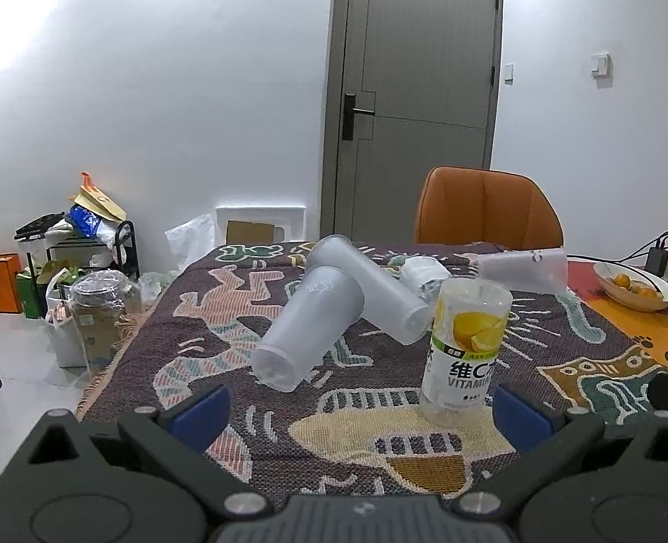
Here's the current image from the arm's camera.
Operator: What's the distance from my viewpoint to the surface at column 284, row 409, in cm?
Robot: approximately 35.5 cm
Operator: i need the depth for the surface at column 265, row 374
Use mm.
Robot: approximately 378 mm
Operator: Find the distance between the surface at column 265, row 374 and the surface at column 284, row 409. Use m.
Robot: approximately 0.041 m
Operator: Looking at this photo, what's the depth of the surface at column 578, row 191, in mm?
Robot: approximately 1252 mm
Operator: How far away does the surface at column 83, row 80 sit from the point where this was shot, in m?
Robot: approximately 1.610 m
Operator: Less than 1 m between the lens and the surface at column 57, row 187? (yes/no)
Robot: no
